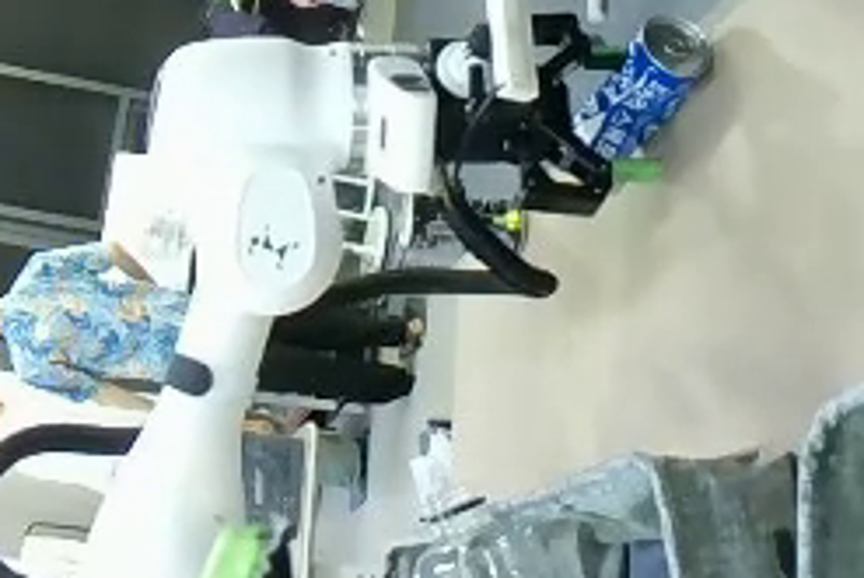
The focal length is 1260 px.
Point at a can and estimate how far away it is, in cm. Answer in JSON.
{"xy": [669, 50], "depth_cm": 85.8}
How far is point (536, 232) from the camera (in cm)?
114.3
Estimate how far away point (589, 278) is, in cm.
100.5
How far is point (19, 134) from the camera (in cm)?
589.5
